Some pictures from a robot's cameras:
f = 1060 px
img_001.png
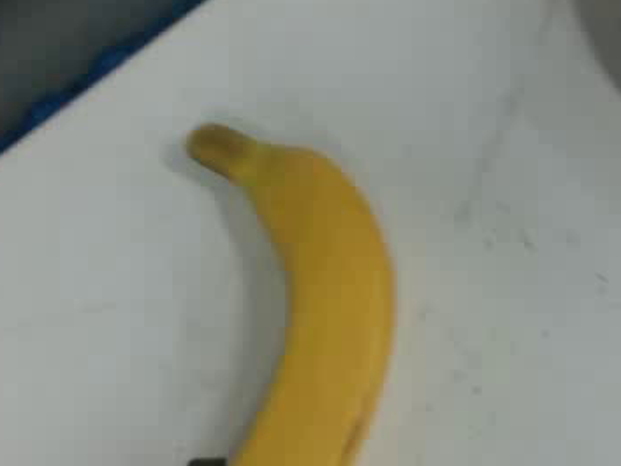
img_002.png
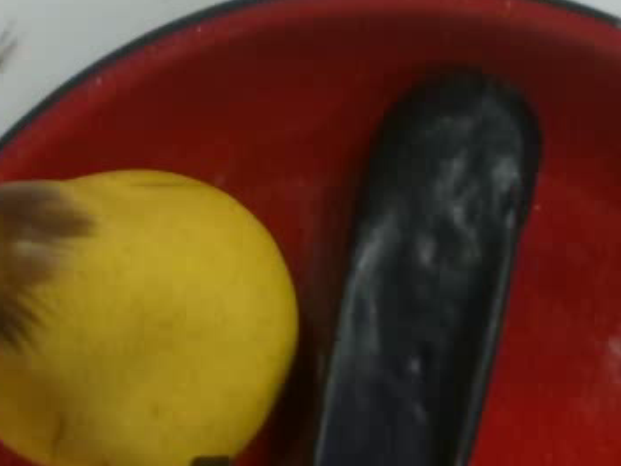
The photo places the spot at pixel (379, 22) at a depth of 25.4 cm.
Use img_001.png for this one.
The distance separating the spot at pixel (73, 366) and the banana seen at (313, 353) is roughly 9.7 cm.
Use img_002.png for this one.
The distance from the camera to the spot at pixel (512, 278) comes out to 26.9 cm.
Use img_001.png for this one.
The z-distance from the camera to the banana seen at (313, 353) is 38.0 cm.
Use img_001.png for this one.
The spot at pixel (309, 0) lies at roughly 43.9 cm from the camera.
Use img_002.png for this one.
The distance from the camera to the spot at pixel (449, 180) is 25.1 cm.
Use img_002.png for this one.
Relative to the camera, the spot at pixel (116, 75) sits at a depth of 25.6 cm.
